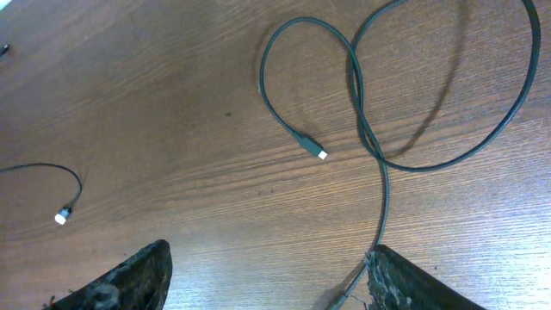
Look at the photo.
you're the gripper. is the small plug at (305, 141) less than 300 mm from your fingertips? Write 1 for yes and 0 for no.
1
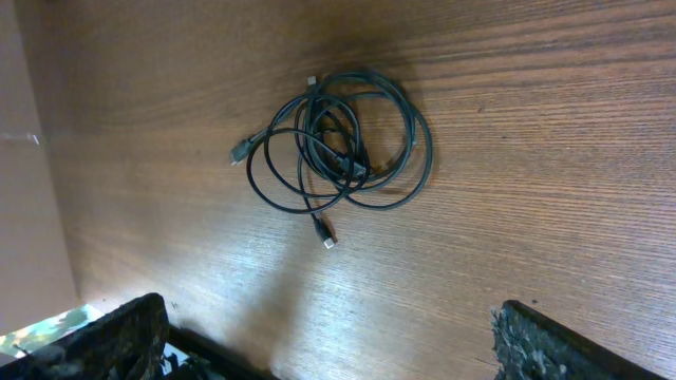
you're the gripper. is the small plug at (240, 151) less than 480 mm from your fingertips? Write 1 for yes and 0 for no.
1
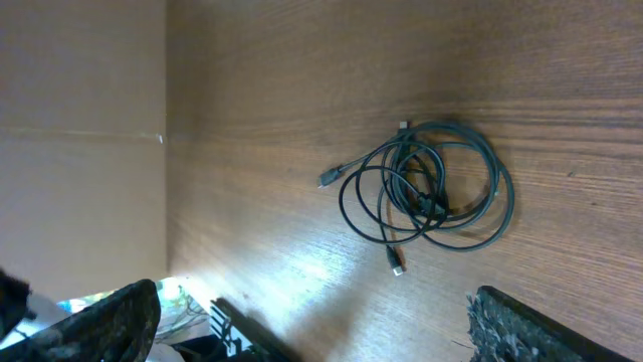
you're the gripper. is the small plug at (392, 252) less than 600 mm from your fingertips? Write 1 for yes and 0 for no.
1
